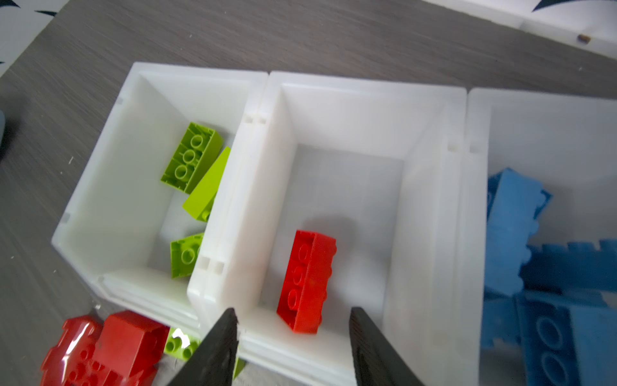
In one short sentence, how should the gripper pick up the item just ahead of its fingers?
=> Close the fingers gently on its two long sides and lift it straight up, clear of the walls around it.
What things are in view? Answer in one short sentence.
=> There are white plastic bins, red, lime green and blue toy bricks, and two dark gripper fingertips.
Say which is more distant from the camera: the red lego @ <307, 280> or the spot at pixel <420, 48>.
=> the spot at pixel <420, 48>
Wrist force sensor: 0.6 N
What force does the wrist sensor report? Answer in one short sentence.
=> The wrist sensor reports a force of 0.6 N.
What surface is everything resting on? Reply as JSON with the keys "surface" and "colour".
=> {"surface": "flat, wood-look surface", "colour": "dark grey-brown"}
